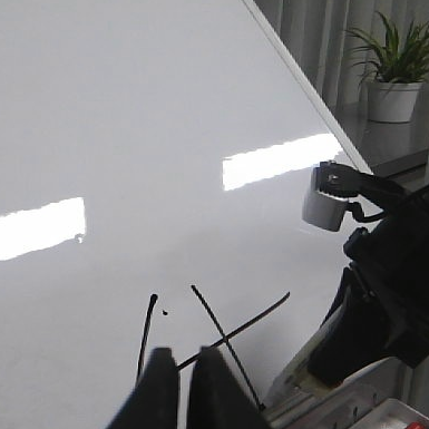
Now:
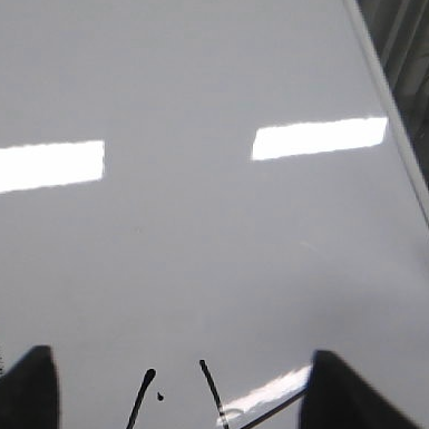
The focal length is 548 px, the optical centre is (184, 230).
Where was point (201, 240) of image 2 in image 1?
[173, 200]
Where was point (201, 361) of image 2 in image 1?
[192, 286]
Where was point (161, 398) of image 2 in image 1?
[165, 313]
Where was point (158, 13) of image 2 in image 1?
[106, 43]
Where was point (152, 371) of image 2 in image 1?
[154, 296]
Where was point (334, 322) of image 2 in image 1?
[294, 250]
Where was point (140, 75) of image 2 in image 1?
[102, 88]
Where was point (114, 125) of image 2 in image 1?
[89, 125]
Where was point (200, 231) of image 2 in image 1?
[171, 194]
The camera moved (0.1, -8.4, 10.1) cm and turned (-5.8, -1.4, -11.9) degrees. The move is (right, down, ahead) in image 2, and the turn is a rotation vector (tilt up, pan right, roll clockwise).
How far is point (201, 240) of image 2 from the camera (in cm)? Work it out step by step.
Match in image 1: (173, 200)
Lens distortion: small
Corrected for the turn = (173, 200) rotated by (5.8, 1.4, 11.9) degrees = (199, 144)
Parallax in y = 144 - 240 = -96 px
Pixels from centre = 144 - 230 = -86 px
Depth = (focal length × move down - pixels from centre × move ahead) / parallax = (548 × (-8.4) - (-86) × 10.1) / (-96) = (-4603.2 - (-868.6)) / (-96) = -3734.6 / (-96) = 38.9 cm
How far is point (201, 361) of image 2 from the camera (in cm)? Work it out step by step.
Match in image 1: (192, 286)
Lens distortion: small
Corrected for the turn = (192, 286) rotated by (5.8, 1.4, 11.9) degrees = (199, 233)
Parallax in y = 233 - 361 = -128 px
Pixels from centre = 233 - 230 = 3 px
Depth = (focal length × move down - pixels from centre × move ahead) / parallax = (548 × (-8.4) - 3 × 10.1) / (-128) = (-4603.2 - 30.3) / (-128) = -4633.5 / (-128) = 36.2 cm
